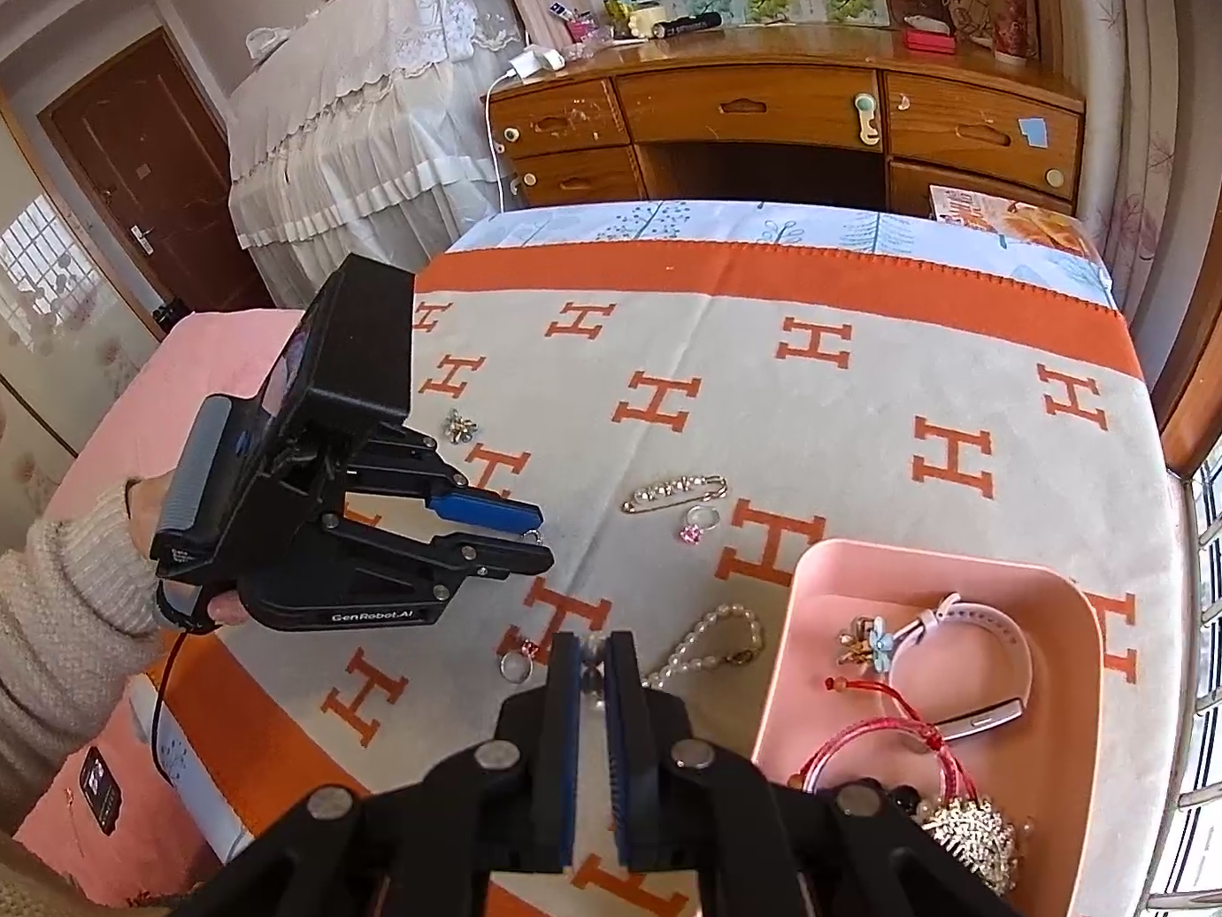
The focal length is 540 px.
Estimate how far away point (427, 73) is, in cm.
95.9
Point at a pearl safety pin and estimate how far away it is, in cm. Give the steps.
Pixel: (687, 489)
Edges: (622, 502), (727, 483)
Apparent size = sqrt((727 - 622)^2 + (502 - 483)^2) = 107 px
True size: about 5.5 cm
Distance from the camera = focal length * true size / apparent size = 540 * 5.5 / 107 = 27.8 cm
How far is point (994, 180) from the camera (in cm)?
55.9
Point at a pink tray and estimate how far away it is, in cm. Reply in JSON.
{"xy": [835, 593], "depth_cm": 21.6}
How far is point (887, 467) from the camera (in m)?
0.24
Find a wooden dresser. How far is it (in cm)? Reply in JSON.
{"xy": [826, 114], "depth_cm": 65.2}
